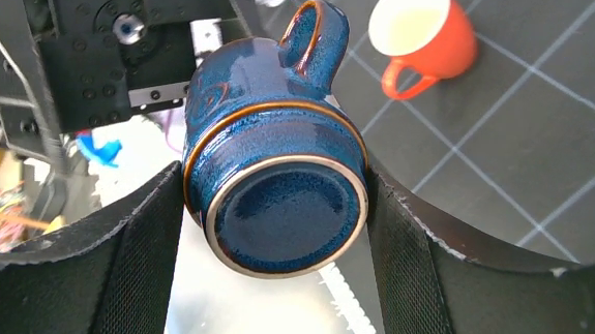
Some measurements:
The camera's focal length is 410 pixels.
Q: In a frame centered on the orange mug with image x pointing right, is the x coordinate of the blue cup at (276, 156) negative or positive?
A: negative
Q: To shift the view from the blue cup toward the orange mug, should the camera pan right or left?
A: right
Q: With focus locked on the blue cup, does the orange mug sit in front of the focus or behind the focus?
A: behind the focus
Q: In standard image coordinates, where y grows downward, which of the blue cup or the orange mug has the smaller y value?
A: the orange mug
